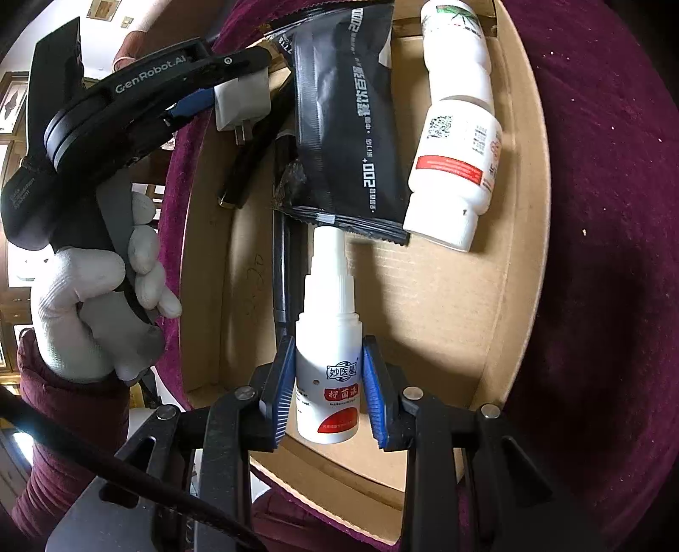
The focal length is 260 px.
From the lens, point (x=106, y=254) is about ninety-one millimetres away.
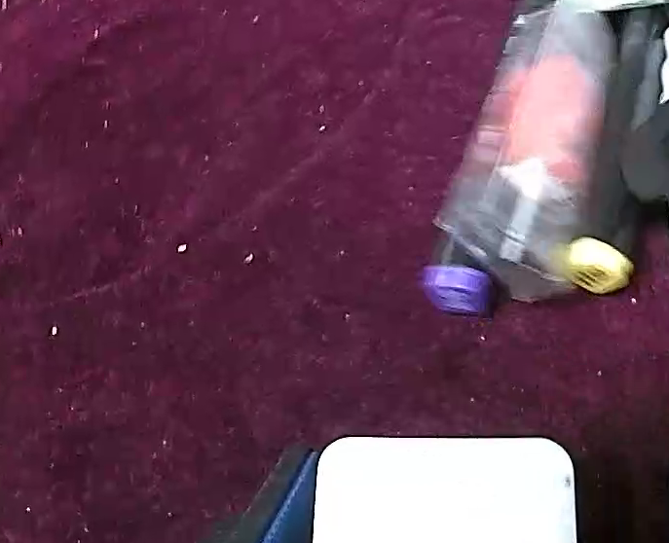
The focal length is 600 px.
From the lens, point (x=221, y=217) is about one hundred seventy millimetres away.
